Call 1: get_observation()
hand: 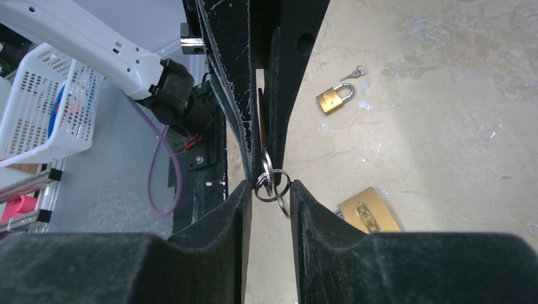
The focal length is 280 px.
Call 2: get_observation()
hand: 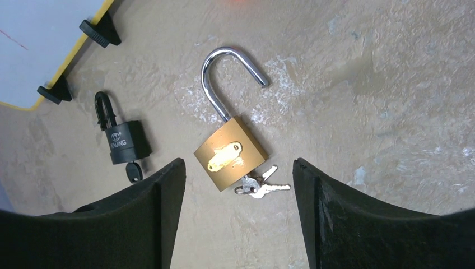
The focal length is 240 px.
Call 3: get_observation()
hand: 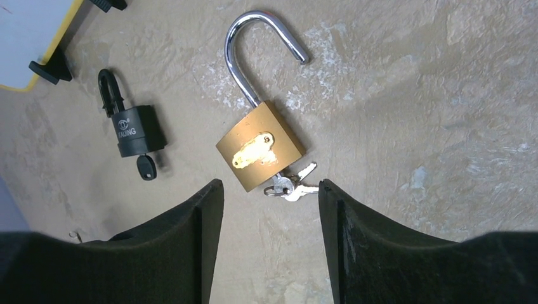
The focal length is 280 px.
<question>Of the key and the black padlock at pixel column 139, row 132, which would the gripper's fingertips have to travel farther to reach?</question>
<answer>the black padlock</answer>
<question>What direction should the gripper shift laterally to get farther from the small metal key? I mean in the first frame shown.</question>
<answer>left</answer>
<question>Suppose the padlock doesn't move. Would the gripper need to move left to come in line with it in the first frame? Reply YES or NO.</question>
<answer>NO</answer>
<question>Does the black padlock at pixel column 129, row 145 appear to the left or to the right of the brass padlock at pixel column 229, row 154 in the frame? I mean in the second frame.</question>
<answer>left</answer>
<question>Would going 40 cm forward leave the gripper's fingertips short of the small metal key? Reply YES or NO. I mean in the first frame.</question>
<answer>NO</answer>
